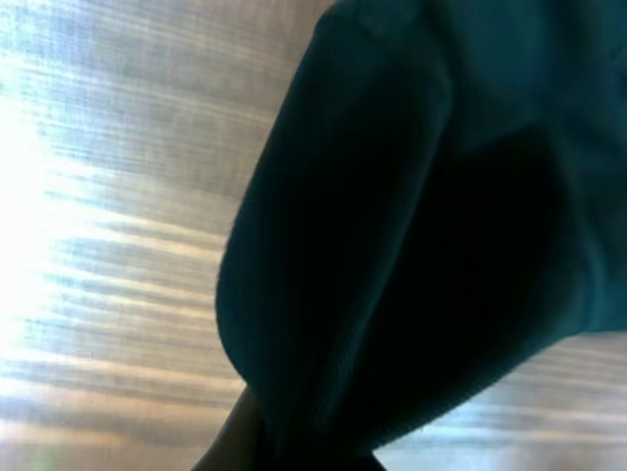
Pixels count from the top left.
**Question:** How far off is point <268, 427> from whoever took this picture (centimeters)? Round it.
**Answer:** ~7 cm

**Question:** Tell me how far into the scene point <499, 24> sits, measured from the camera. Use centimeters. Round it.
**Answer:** ~16 cm

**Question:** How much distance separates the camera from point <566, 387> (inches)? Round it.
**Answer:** ~12 in

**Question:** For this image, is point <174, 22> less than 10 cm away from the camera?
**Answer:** no

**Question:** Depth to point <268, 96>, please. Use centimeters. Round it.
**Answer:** ~16 cm

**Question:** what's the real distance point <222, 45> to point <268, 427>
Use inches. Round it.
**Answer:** ~5 in

